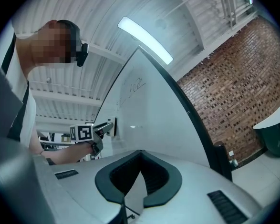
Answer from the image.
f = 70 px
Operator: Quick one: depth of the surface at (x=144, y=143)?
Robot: Estimated at 0.22 m.
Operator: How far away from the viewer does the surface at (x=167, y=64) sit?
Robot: 1.30 m from the camera.
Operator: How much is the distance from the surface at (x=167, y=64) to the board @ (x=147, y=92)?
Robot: Approximately 1.53 m.
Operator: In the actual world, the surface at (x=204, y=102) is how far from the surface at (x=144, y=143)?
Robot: Roughly 1.79 m.
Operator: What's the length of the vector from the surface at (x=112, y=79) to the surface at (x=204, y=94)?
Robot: roughly 2.30 m
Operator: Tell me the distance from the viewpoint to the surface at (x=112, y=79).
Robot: Approximately 1.78 m.
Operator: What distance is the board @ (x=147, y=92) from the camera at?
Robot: Close to 0.25 m.
